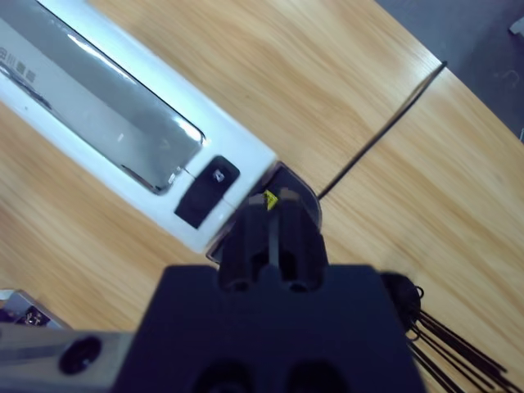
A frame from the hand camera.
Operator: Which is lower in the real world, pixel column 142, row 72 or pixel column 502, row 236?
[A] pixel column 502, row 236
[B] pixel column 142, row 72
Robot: [A]
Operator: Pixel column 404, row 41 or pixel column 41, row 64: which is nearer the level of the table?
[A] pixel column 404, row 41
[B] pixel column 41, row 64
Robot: [A]
